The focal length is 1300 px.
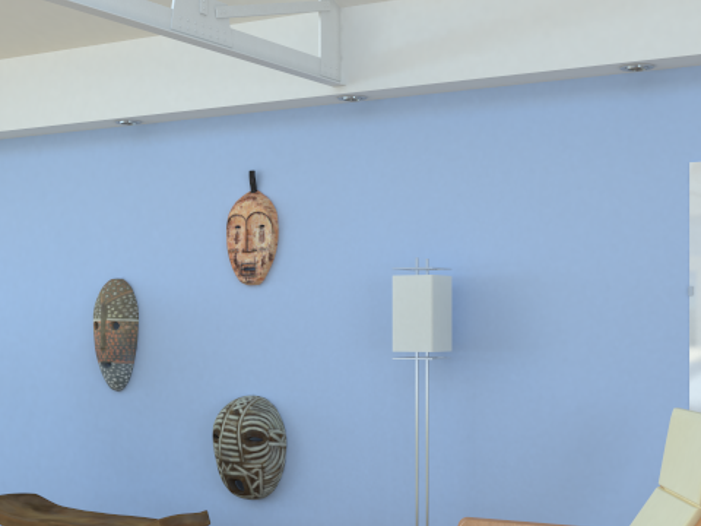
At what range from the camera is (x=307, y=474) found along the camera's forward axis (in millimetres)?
5586

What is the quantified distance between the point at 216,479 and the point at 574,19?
255 centimetres

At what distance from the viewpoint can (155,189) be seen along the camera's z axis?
239 inches

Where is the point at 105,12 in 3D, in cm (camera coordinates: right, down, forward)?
(-76, -78, 404)

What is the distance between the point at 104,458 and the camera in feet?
20.2

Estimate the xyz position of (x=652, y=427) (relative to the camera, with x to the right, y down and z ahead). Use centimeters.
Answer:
(112, 61, 485)

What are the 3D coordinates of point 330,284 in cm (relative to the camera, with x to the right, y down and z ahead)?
(-9, 9, 556)

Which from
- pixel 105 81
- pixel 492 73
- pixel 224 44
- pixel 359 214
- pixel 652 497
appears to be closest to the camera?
pixel 652 497

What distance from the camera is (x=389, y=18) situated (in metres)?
5.24

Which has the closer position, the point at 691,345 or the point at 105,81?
the point at 691,345

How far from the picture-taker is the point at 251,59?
4781 millimetres

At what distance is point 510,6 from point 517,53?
182 mm

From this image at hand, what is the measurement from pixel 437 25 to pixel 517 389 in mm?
1460

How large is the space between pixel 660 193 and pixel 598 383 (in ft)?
2.46

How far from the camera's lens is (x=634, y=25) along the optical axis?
4.74 meters

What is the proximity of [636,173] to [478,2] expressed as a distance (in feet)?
2.92

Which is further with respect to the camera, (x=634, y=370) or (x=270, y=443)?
(x=270, y=443)

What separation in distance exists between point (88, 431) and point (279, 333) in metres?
1.21

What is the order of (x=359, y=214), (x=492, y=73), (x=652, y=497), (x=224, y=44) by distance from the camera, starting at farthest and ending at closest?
(x=359, y=214) > (x=492, y=73) > (x=224, y=44) > (x=652, y=497)

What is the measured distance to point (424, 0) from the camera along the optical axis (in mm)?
5168

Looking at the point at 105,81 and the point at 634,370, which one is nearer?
the point at 634,370

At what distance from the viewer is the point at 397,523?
5357 millimetres

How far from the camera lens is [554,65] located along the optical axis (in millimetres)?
4888
